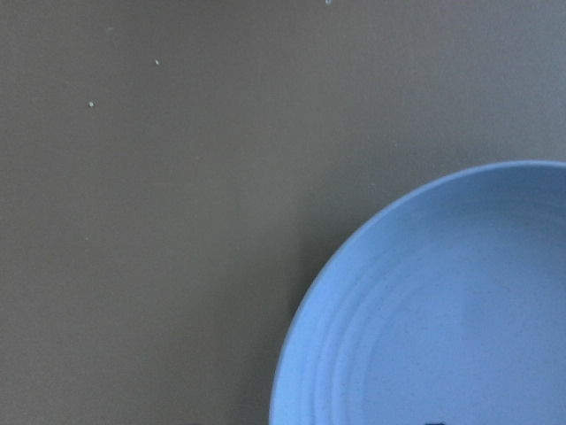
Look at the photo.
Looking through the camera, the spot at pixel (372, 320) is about 193 millimetres away.
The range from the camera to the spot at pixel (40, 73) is 194 millimetres.
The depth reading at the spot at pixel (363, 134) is 201 millimetres.
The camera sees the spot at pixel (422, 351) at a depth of 196 millimetres.
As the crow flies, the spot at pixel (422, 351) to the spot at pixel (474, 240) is 59 millimetres.
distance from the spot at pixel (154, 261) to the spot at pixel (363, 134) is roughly 118 millimetres
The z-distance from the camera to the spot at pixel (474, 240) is 196 millimetres.
